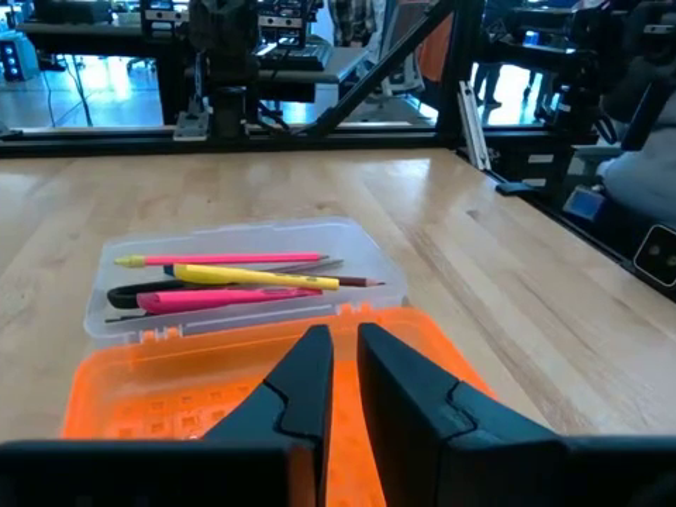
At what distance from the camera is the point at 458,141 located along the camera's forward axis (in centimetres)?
77.5

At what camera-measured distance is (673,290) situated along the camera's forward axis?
1.333 ft

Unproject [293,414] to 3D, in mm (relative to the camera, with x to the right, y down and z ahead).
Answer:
(-6, 23, 63)

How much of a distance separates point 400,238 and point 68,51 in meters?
1.049

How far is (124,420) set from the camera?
0.251 m

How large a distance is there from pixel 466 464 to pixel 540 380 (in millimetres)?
289

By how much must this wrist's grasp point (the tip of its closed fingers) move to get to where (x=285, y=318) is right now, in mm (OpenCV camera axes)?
(-39, 27, 217)

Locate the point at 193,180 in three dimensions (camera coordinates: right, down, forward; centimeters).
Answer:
(-19.3, -9.7, 59.4)

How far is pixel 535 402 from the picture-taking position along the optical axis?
0.295 metres

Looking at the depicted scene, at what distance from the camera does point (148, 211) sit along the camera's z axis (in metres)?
0.504

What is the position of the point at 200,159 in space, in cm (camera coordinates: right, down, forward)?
(-20.7, -14.1, 67.1)

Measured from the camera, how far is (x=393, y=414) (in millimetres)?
79

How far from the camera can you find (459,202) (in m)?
0.577

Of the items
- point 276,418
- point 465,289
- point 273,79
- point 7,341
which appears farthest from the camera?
point 273,79

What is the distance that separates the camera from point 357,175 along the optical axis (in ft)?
2.103

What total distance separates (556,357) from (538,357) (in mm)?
13

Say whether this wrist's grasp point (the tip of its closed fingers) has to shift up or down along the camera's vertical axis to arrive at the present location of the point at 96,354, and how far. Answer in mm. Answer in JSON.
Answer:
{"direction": "down", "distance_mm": 40}

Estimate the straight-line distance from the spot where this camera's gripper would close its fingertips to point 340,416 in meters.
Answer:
0.173

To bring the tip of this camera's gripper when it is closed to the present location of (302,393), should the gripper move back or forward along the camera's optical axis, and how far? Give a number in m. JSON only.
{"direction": "back", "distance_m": 0.040}

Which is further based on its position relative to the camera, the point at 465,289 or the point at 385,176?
the point at 385,176

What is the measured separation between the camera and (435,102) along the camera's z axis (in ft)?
2.602

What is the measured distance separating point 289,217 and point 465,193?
239 millimetres

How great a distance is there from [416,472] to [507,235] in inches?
18.25

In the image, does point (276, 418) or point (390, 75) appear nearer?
point (276, 418)

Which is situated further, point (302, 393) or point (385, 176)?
point (385, 176)

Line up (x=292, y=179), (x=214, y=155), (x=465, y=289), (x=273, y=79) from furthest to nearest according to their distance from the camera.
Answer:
(x=273, y=79)
(x=214, y=155)
(x=292, y=179)
(x=465, y=289)

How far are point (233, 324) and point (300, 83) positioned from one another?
0.823 m
